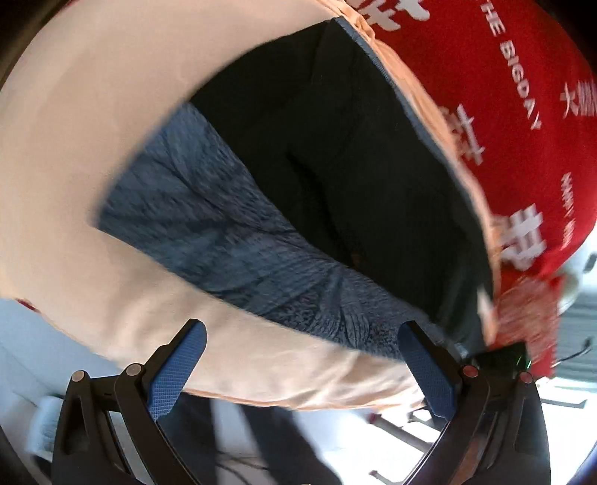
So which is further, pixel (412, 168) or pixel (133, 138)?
pixel (412, 168)
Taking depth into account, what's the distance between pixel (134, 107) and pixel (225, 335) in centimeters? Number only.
15.1
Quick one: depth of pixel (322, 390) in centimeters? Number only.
20.2
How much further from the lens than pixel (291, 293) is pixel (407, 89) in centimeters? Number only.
13.3
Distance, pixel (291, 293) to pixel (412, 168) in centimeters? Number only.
22.2
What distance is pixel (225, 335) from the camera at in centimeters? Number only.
13.8
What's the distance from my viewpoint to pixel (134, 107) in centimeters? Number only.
8.3
